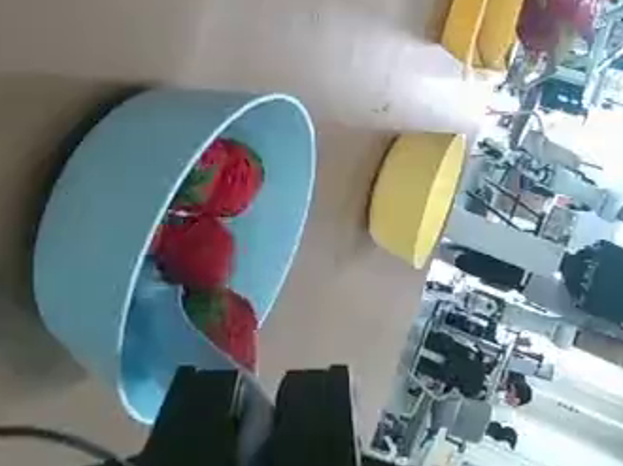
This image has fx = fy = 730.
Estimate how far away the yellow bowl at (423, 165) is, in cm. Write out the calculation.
Real size ≈ 10.0 cm
Edges: (391, 252), (436, 133)
Size in pixels = sqrt((436 - 391)^2 + (252 - 133)^2) = 127 px
Distance from the camera = focal length * real size / size in pixels = 730 * 10.0 / 127 = 57.5 cm
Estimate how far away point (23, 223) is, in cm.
22.0
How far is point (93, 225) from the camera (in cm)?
20.4
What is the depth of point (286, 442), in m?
0.120
